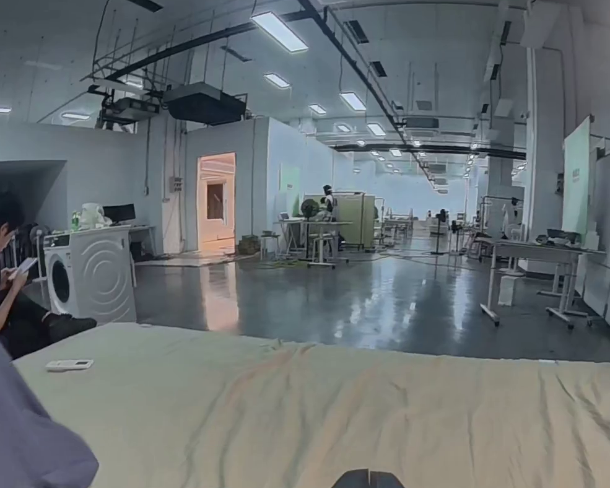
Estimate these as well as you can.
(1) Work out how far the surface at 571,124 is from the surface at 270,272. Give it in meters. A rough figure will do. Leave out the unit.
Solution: 5.67
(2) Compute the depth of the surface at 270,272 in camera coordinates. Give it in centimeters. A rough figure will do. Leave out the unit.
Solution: 562
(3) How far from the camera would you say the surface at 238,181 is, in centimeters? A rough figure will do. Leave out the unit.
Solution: 778
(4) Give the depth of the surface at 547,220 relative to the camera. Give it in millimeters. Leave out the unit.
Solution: 4869
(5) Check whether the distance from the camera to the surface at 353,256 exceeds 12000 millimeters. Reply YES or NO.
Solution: NO.
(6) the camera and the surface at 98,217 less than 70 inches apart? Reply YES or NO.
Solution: NO.
